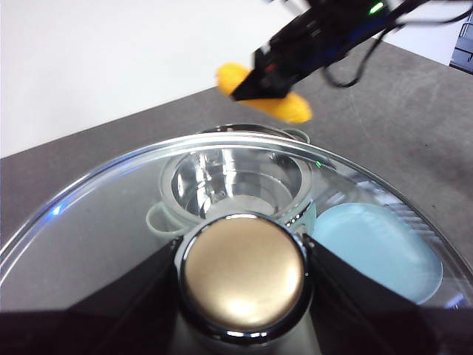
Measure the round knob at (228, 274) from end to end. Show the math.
Physical size: about 3.6 cm
Edges: (183, 274), (303, 274)
Size in the image = 303 - 183 = 120 px
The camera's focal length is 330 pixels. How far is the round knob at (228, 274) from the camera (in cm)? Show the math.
Depth = focal length * physical size / size in the image = 330 * 3.6 / 120 = 9.9 cm
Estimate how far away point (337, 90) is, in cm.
92.7
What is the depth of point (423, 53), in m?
1.478
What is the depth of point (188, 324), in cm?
9.4
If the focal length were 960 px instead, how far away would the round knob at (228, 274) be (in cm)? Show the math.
Depth = focal length * physical size / size in the image = 960 * 3.6 / 120 = 28.8 cm
